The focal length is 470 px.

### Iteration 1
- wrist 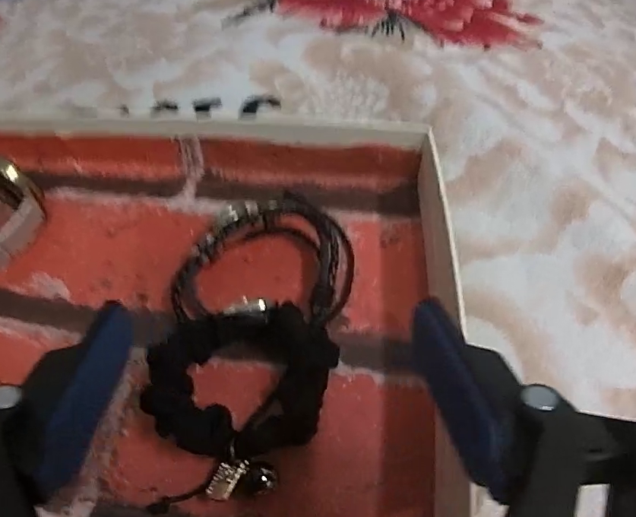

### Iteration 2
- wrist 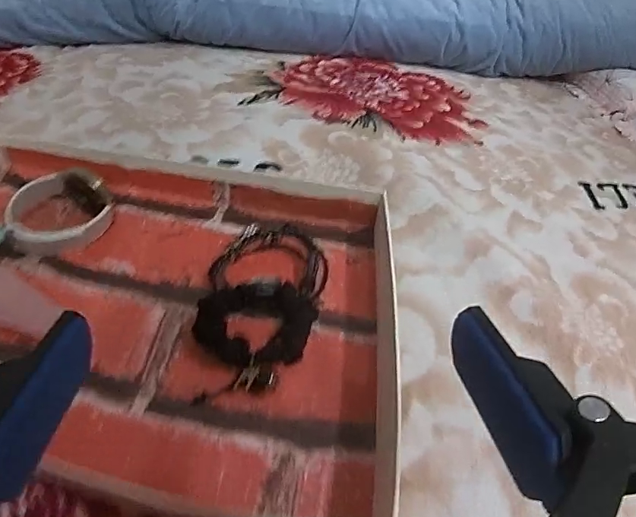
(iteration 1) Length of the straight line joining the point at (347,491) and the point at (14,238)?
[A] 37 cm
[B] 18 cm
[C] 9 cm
B
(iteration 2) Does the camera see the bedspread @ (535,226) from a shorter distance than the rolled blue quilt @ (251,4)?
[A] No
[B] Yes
B
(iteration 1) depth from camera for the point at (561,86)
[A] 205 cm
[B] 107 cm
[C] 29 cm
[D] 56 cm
C
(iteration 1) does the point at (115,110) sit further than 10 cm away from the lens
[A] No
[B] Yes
B
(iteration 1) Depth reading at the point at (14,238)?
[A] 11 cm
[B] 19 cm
B
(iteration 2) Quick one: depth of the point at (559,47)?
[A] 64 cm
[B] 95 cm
A
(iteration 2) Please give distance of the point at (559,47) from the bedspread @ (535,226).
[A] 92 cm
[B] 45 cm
B
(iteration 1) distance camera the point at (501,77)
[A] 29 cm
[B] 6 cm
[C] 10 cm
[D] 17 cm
A
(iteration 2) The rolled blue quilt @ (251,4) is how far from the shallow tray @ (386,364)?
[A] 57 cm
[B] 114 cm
A
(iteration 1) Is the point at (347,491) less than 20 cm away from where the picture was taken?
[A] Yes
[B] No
A
